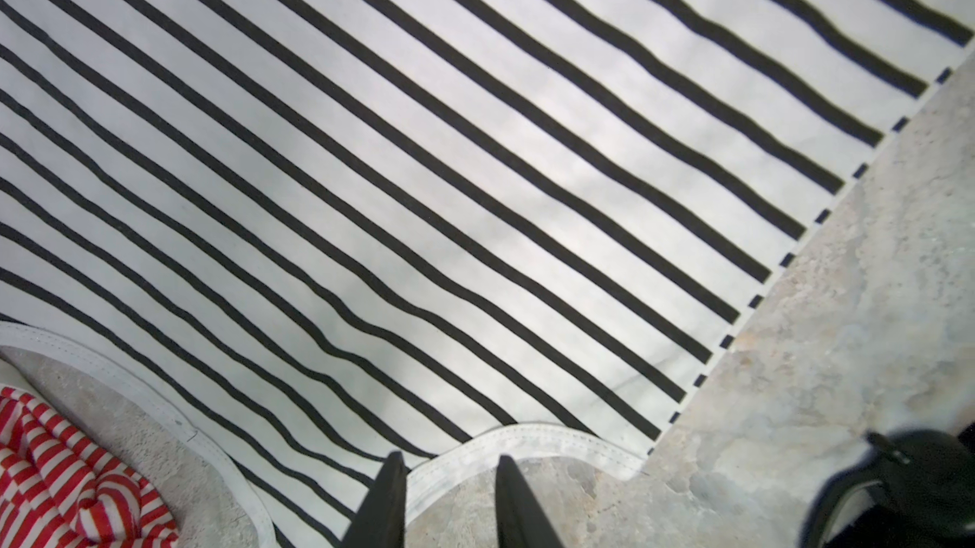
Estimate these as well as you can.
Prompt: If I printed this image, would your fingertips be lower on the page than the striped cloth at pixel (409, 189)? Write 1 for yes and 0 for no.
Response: 1

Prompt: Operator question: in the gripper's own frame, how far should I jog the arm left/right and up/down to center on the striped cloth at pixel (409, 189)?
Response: left by 1.5 cm; up by 4.2 cm

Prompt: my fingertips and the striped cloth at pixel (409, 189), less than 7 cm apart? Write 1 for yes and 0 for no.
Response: 0

